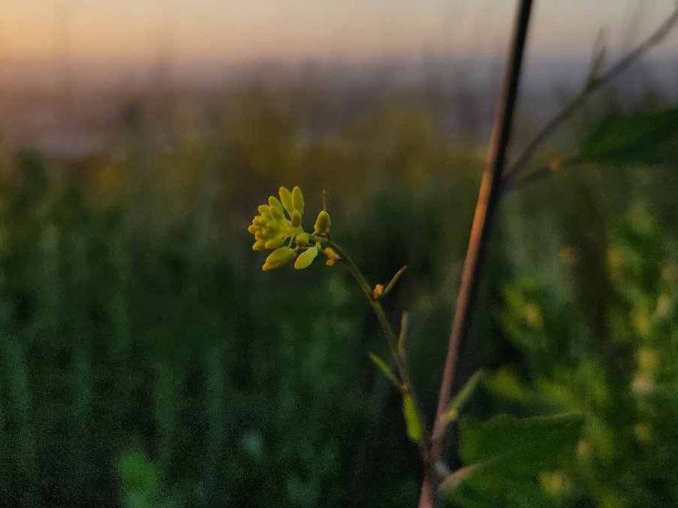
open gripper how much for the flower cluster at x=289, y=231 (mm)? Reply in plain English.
Around 20 millimeters across.
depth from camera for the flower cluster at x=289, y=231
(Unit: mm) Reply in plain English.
The depth is 220 millimeters.
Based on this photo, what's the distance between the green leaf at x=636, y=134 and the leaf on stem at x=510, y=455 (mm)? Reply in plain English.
Roughly 94 millimeters in a straight line.
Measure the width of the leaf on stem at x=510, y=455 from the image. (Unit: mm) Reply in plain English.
Maybe 23 millimeters.
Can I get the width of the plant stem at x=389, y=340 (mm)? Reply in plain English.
Just about 2 millimeters.
